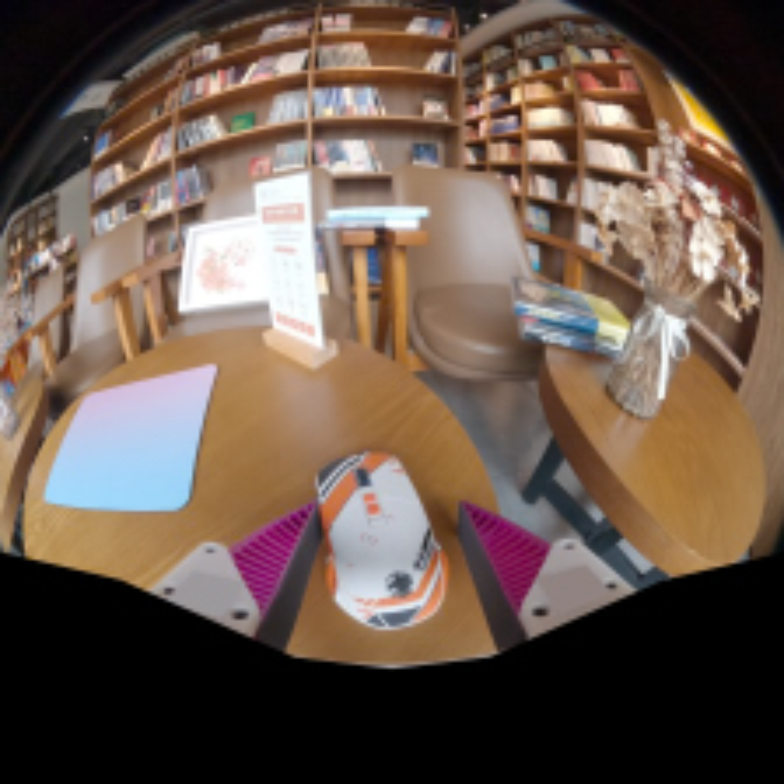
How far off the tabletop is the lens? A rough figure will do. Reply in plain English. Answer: It's 19 cm up.
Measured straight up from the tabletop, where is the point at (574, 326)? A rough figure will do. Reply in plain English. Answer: Its height is 3 cm.
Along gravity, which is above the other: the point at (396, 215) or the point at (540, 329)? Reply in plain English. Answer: The point at (396, 215) is higher.
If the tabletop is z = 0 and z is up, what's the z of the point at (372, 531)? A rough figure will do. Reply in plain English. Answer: Its height is 4 cm.
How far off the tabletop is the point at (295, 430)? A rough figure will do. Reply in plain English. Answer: Its height is 0 cm.
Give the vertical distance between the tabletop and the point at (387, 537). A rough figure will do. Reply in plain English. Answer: Its height is 4 cm.
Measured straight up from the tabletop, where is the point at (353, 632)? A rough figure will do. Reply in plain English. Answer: Its height is 0 cm.
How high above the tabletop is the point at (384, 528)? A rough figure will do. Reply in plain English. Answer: Its height is 4 cm.
